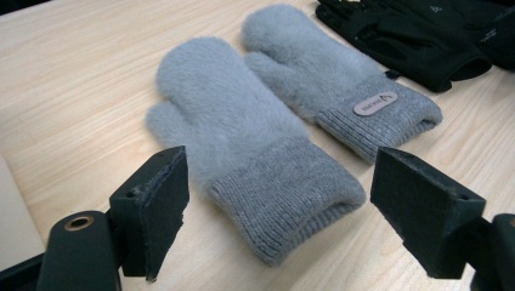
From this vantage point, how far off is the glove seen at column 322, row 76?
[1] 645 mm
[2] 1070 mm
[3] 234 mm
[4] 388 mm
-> [3]
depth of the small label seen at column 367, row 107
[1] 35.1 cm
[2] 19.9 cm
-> [2]
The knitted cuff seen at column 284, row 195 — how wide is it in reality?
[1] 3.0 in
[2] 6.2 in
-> [1]
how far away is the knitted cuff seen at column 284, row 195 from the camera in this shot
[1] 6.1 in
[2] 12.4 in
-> [1]
